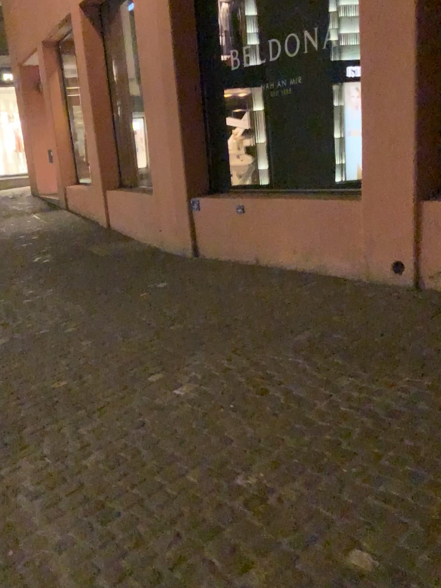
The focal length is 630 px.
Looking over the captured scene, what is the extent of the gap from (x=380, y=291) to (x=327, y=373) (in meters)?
1.52

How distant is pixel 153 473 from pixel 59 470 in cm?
44

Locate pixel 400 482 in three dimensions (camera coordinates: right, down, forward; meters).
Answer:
(0.65, 0.68, 2.25)

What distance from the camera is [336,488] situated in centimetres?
227

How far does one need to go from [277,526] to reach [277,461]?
16.2 inches

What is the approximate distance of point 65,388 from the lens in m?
3.60

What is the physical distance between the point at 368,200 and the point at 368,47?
3.63 ft

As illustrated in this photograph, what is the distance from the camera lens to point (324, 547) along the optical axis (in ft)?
6.45

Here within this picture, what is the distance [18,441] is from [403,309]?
253 cm

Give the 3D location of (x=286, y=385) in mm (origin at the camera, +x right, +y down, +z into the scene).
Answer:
(336, 468, 3197)

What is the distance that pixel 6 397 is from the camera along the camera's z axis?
3598 mm

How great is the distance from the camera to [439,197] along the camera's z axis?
14.9ft

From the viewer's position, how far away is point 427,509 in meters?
2.08

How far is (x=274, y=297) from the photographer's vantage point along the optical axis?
15.7 feet

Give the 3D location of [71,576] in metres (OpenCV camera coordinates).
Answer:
(-0.48, 0.91, 2.00)

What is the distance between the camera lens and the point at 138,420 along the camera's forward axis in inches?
120

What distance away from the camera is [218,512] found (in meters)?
2.22
